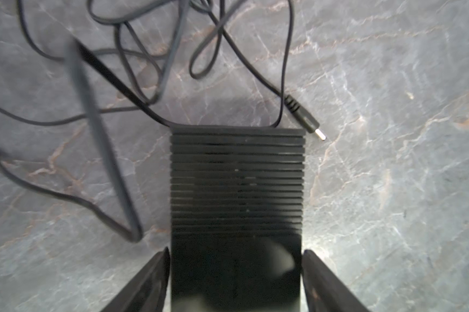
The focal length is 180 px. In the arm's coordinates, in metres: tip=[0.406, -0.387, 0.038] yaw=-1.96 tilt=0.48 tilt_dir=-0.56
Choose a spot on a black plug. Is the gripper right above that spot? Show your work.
Black plug: pixel (300, 113)
Spot straight below the gripper: (229, 264)
Error right in the image ≈ 0.044 m
Error up in the image ≈ 0.077 m
Image right, in the arm's axes = (cos(yaw), sin(yaw)) = (cos(-1.96), sin(-1.96)) = (-0.379, -0.925)
Image up, in the arm's axes = (-sin(yaw), cos(yaw)) = (0.925, -0.379)
Move = error right × image right + error up × image up = 0.044 × (-0.379, -0.925) + 0.077 × (0.925, -0.379) = (0.055, -0.070) m
New position = tip + move = (0.406, -0.387) + (0.055, -0.070) = (0.461, -0.457) m
Distance to move = √(0.055² + (-0.070)²) = 0.089 m
Lined up (within 0.02 m)? 0.089 ≥ 0.02, so no
